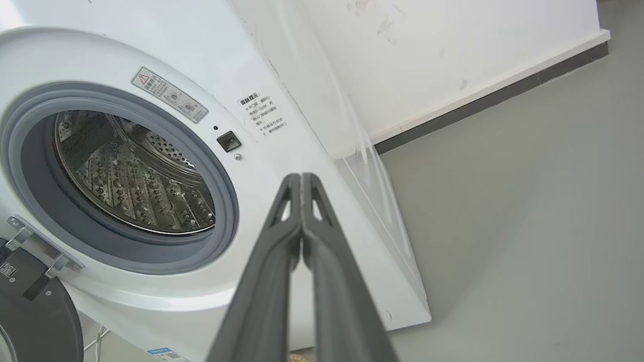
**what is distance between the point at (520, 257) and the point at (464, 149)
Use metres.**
0.366 metres

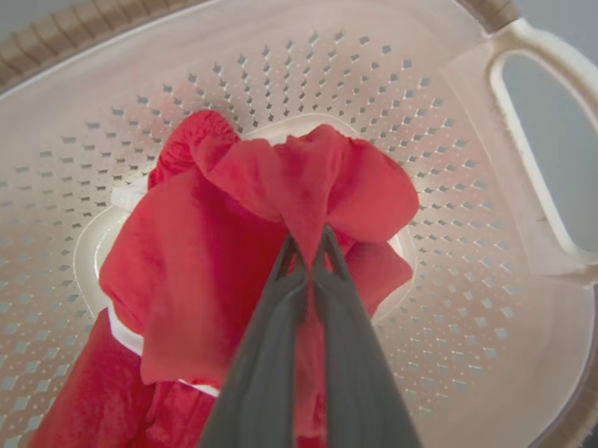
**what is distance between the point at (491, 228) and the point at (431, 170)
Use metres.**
0.056 metres

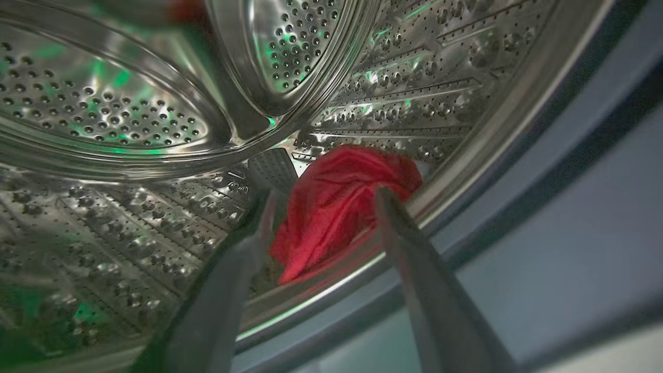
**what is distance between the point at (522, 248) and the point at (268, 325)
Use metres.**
0.169 metres

